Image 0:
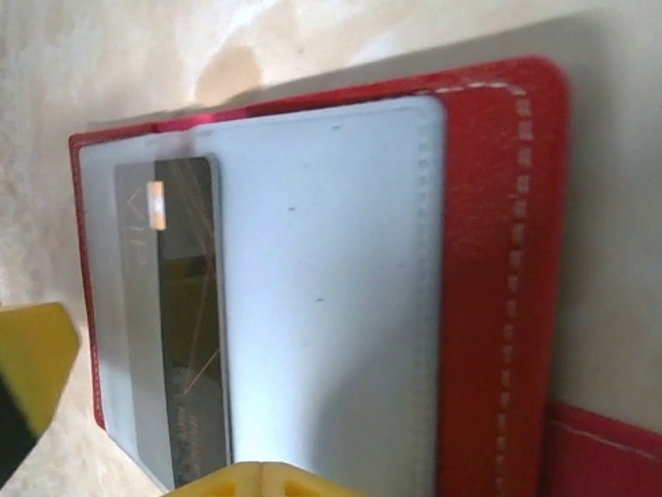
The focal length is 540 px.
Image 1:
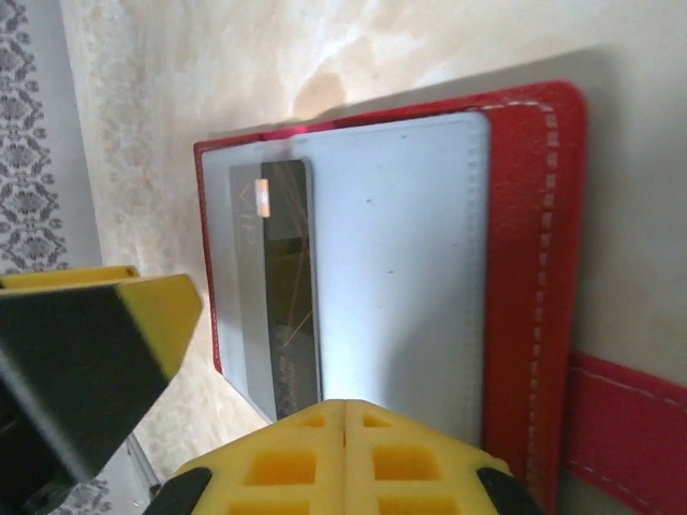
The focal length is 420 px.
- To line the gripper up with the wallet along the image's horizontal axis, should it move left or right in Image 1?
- Right.
